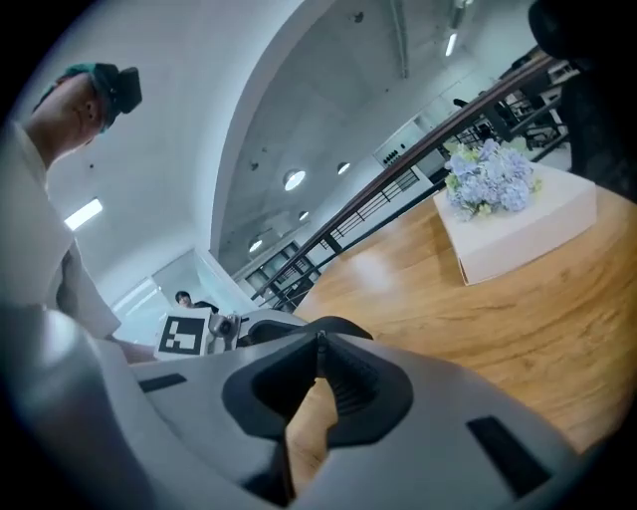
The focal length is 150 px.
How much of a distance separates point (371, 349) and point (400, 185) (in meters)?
6.117

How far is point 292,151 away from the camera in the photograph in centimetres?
338.7

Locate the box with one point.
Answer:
(517, 230)

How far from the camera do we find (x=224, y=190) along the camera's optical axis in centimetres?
150.6

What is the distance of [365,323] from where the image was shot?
0.291 m

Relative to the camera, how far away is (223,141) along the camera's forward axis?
0.986 meters

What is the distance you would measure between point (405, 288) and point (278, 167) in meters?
4.329

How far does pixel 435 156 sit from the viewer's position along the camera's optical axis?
12.740 ft

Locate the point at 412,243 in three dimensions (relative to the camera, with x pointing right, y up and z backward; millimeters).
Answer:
(266, 45, -398)

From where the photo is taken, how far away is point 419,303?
22.6 centimetres

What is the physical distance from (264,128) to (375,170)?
13.700 feet

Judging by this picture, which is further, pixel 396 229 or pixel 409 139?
pixel 409 139

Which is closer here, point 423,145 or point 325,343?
point 325,343

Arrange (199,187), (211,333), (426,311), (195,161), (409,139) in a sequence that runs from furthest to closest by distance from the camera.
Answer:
(409,139)
(199,187)
(195,161)
(426,311)
(211,333)

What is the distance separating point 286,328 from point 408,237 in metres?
0.449

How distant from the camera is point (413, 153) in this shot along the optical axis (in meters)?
0.579

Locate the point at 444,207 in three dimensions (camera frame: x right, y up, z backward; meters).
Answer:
(0.276, 0.115, -0.271)

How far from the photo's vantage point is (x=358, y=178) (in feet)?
17.311
